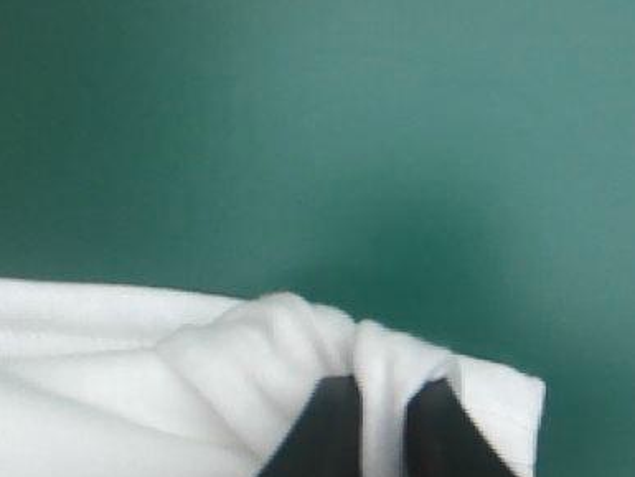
**Question:** Guess how far pixel (124, 5) is from the lens. I need it in inches. A rough figure will do.
**Answer:** 7

**Question:** Depth to pixel (477, 40), please. I need it in inches. A rough figure will do.
**Answer:** 7

**Question:** For this image, determine the depth of pixel (591, 180). I need it in inches. A rough figure will do.
**Answer:** 6

**Question:** Pixel (10, 14) closer than 4.7 inches to the lens? Write 1 for yes and 0 for no.
**Answer:** 0

**Question:** I want to know how far pixel (320, 253) is from the camera. I need it in inches. A rough figure will do.
**Answer:** 7

**Question:** What is the true 3D distance from pixel (10, 14) to pixel (457, 71) in inches? A rough figure will do.
**Answer:** 4

**Question:** Check whether the distance from the camera to pixel (457, 71) is below 5 inches. Write 1 for yes and 0 for no.
**Answer:** 0

